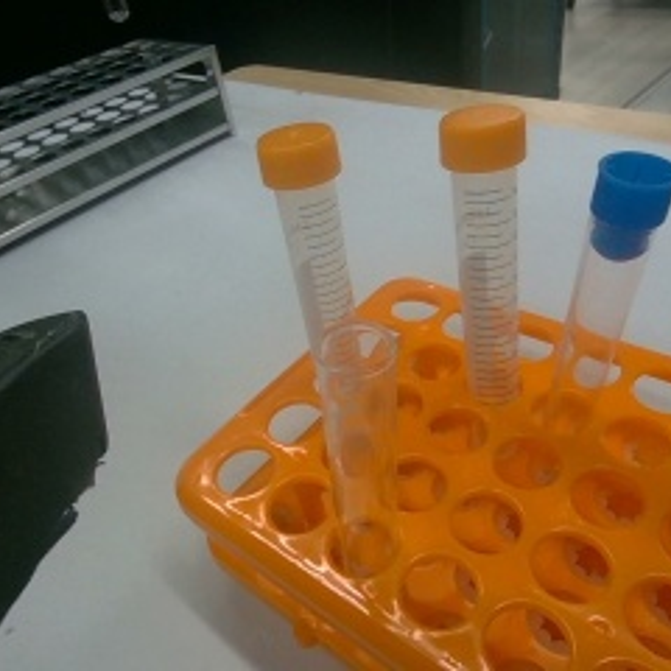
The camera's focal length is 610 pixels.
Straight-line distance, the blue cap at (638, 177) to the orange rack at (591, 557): 9 cm.
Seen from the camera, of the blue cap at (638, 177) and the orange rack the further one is the orange rack.
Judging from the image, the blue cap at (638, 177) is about 2 cm long.
